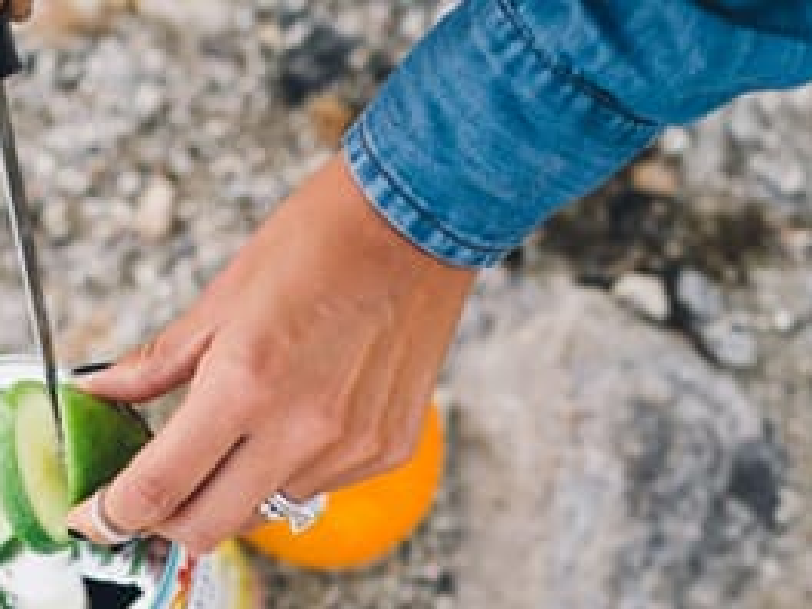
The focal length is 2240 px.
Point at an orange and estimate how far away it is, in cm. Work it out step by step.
Pixel: (364, 512)
Edge pixels: (281, 561), (444, 459)
Apparent size = sqrt((444 - 281)^2 + (561 - 459)^2) = 192 px
Real size: about 7.7 cm
Distance from the camera = focal length * real size / apparent size = 2240 * 7.7 / 192 = 89.8 cm
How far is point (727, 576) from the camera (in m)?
0.959
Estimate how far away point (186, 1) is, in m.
1.020
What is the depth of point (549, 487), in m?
0.944
